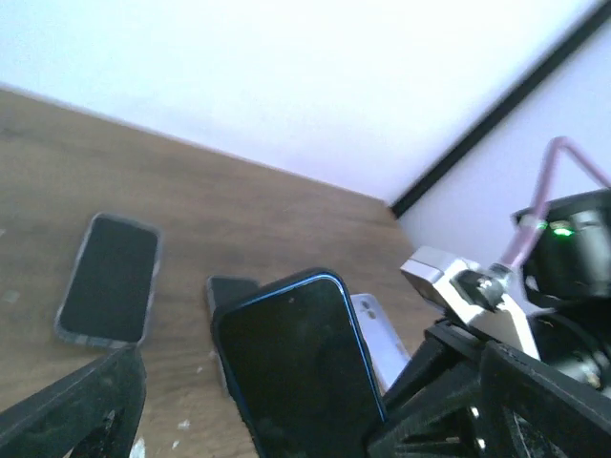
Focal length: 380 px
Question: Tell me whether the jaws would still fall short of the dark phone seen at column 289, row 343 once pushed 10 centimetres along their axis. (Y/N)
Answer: N.

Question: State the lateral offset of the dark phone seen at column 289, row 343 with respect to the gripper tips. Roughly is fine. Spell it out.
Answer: Left: one centimetre.

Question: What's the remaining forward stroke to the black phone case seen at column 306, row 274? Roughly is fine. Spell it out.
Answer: Ten centimetres.

